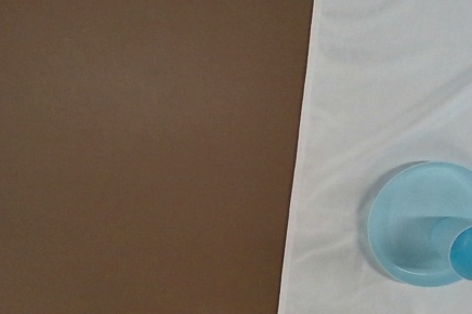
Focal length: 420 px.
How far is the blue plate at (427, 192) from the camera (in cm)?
59.5
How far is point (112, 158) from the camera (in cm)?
62.9
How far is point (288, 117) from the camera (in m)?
0.598
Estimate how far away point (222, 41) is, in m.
0.586
